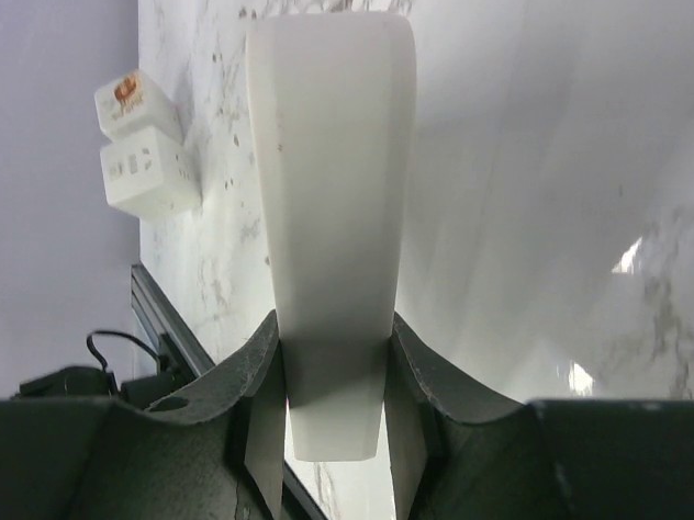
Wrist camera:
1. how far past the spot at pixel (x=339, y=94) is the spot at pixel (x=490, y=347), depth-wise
3.5 in
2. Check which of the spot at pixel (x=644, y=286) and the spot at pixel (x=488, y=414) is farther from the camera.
The spot at pixel (x=644, y=286)
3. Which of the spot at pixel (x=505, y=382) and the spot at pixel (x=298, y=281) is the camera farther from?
The spot at pixel (x=505, y=382)
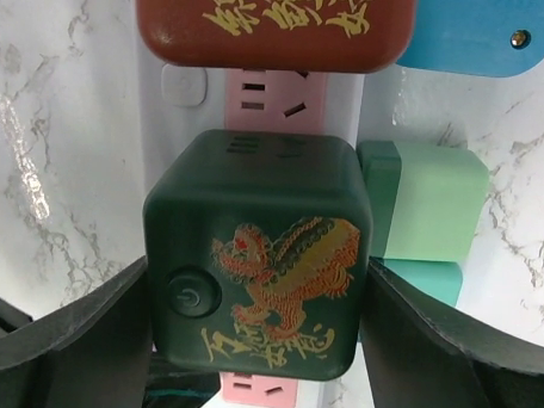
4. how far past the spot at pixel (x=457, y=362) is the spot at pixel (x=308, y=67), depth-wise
0.9 in
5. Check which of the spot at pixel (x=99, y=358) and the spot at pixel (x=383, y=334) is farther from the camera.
The spot at pixel (x=383, y=334)
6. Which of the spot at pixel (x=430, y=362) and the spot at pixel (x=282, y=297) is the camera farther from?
The spot at pixel (x=282, y=297)
